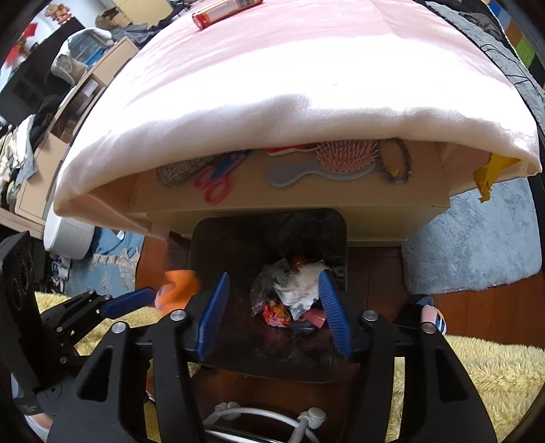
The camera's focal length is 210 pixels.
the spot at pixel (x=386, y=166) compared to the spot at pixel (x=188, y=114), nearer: The spot at pixel (x=188, y=114)
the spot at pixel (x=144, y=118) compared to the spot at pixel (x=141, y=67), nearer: The spot at pixel (x=144, y=118)
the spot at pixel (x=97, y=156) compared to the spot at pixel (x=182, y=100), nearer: The spot at pixel (x=182, y=100)
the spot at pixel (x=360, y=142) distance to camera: 8 inches
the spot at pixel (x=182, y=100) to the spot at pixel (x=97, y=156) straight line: 4 inches
